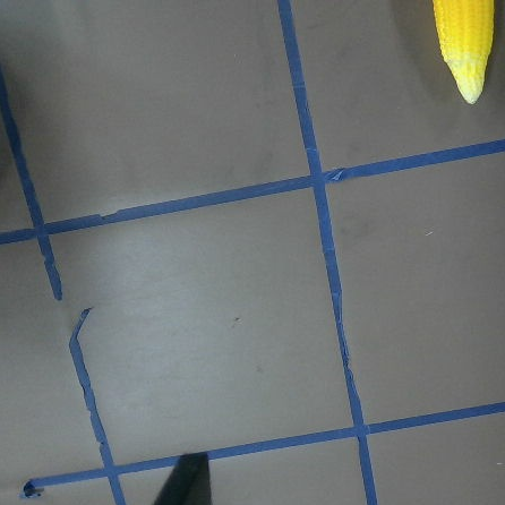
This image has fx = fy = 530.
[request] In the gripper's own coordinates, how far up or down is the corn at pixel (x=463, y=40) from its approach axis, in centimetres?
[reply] 20.4 centimetres up
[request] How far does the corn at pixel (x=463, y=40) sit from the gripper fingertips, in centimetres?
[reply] About 33.0 centimetres
